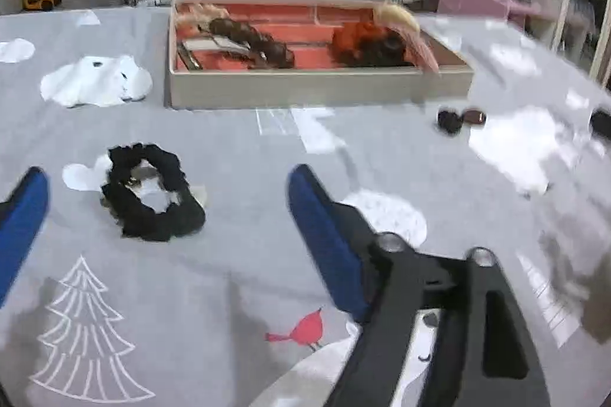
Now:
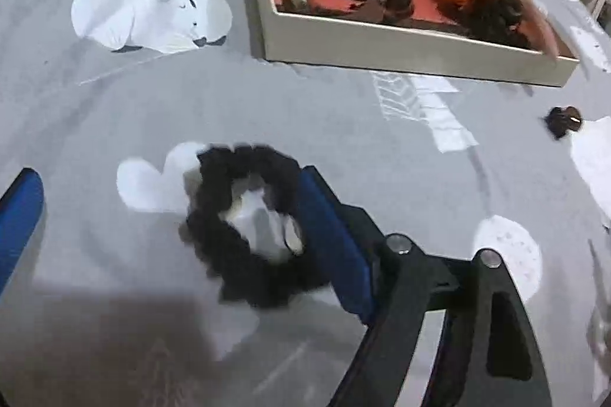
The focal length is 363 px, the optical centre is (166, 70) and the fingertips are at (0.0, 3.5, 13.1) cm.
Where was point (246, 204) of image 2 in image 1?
[146, 186]
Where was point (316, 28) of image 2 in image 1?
[201, 79]
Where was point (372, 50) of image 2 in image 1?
[251, 92]
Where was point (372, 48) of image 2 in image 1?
[250, 90]
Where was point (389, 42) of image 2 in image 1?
[263, 83]
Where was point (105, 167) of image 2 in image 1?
[55, 168]
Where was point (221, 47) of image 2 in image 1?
[141, 102]
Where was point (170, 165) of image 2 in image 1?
[98, 166]
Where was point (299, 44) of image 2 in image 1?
[193, 93]
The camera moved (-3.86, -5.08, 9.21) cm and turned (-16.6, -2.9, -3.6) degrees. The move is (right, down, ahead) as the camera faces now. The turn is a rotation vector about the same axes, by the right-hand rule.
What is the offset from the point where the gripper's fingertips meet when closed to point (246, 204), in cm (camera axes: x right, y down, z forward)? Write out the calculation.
Same point in image 1: (146, 186)
Lens distortion: small
Corrected for the turn = (146, 186) rotated by (16.6, 2.9, 3.6) degrees = (161, 76)
Disparity in y = 76 - 204 = -128 px
Pixels from centre = 76 - 70 = 6 px
Depth = (focal length × move down - pixels from centre × move ahead) / disparity = (363 × (-5.08) - 6 × 9.21) / (-128) = (-1844.04 - 55.26) / (-128) = -1899.3 / (-128) = 14.8 cm
Right of the camera ≈ 3.5 cm
Down from the camera ≈ 5.9 cm
Offset = (right, down, depth) - fingertips = (3.5, 5.9, 14.8) - (0.0, 3.5, 13.1) = (3.5, 2.4, 1.7) cm
Would closing now pinch that exact spot? no
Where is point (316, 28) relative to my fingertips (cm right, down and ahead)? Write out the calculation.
Same point in image 1: (201, 79)
Lens distortion: too large to triangulate
Estimated depth ≈ 19.2 cm
Right of the camera ≈ 8.5 cm
Down from the camera ≈ -2.4 cm
Offset = (right, down, depth) - fingertips = (8.5, -2.4, 19.2) - (0.0, 3.5, 13.1) = (8.5, -5.9, 6.1) cm
Would closing now pinch that exact spot? no
